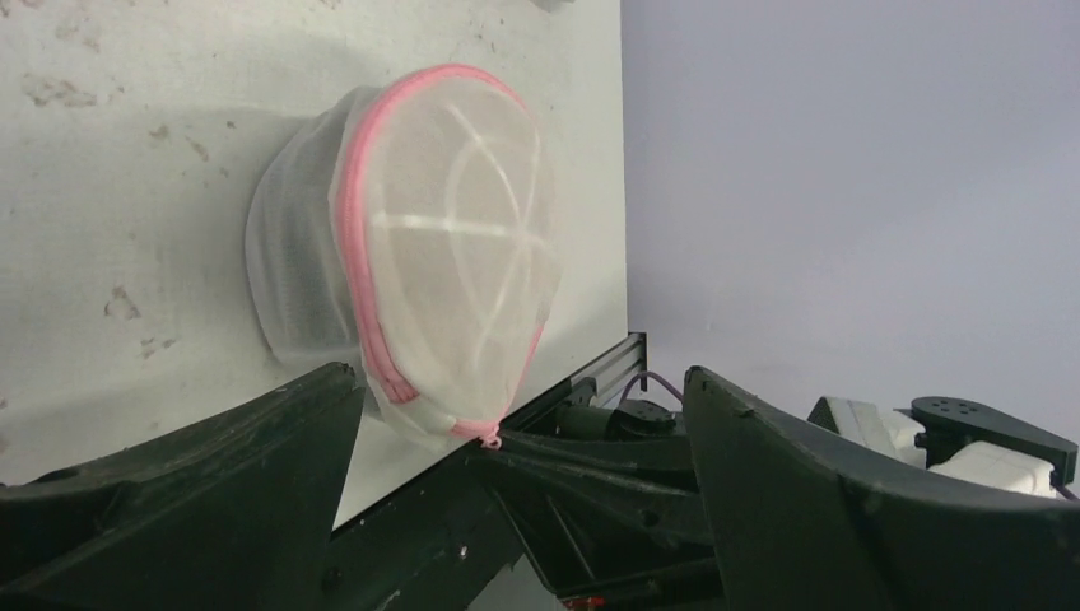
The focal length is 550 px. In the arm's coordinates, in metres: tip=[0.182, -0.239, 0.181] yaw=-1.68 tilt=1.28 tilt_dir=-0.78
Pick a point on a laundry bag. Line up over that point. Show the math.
Laundry bag: at (399, 241)
Where the gripper would land: (149, 344)
Gap right in the picture ~ 0.015 m
Gap up in the picture ~ 0.040 m
Picture right, in the arm's axes = (cos(yaw), sin(yaw)) = (cos(-1.68), sin(-1.68)) = (-0.109, -0.994)
Picture up, in the arm's axes = (-sin(yaw), cos(yaw)) = (0.994, -0.109)
Move = gap right * picture right + gap up * picture up = 0.015 * (-0.109, -0.994) + 0.040 * (0.994, -0.109) = (0.038, -0.019) m
Target = tip + move = (0.182, -0.239) + (0.038, -0.019) = (0.220, -0.258) m
Length of the move = sqrt(0.038**2 + (-0.019)**2) = 0.042 m
Lined up to begin with (within 0.02 m)? 0.042 >= 0.02, so no
